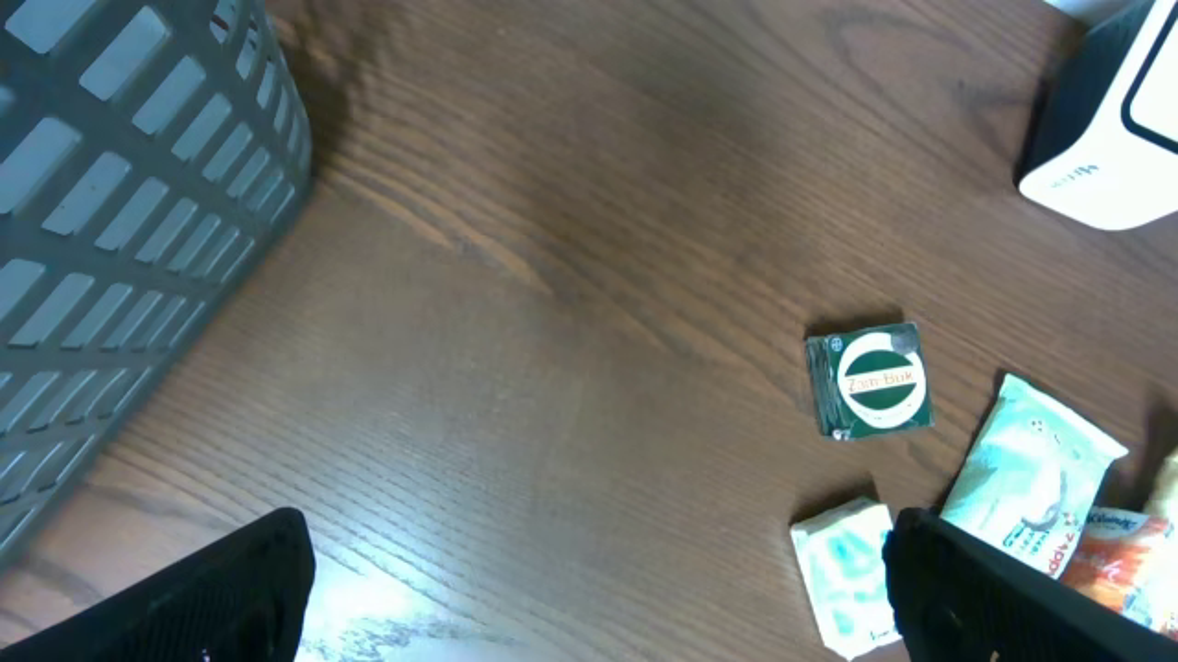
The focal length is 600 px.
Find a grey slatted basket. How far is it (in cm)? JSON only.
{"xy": [157, 129], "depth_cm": 18.3}
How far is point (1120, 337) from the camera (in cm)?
40.7
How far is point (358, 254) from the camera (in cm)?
33.2
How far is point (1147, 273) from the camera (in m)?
0.416
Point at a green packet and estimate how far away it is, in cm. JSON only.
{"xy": [869, 377], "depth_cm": 34.5}
